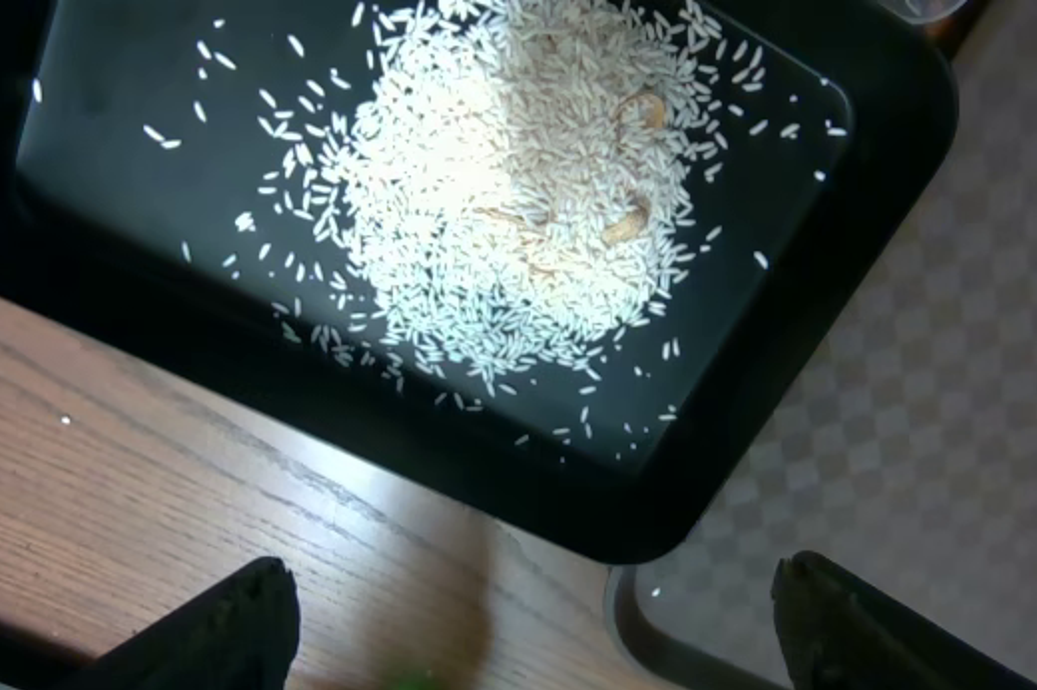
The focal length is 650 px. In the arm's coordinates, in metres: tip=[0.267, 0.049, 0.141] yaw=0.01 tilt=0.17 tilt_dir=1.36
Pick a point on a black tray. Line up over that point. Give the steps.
Black tray: at (90, 270)
Where the gripper would land: (514, 334)
Gap right in the image ≈ -0.148 m
Gap up in the image ≈ 0.023 m
Image right, in the arm's axes = (cos(yaw), sin(yaw)) = (cos(0.01), sin(0.01)) = (1.000, 0.010)
Image up, in the arm's axes = (-sin(yaw), cos(yaw)) = (-0.010, 1.000)
Move = gap right * image right + gap up * image up = -0.148 * (1.000, 0.010) + 0.023 * (-0.010, 1.000) = (-0.148, 0.022) m
New position = tip + move = (0.267, 0.049) + (-0.148, 0.022) = (0.119, 0.071) m
Length of the move = sqrt((-0.148)^2 + 0.022^2) = 0.150 m
Lined up already (within 0.02 m)? 0.150 >= 0.02, so no
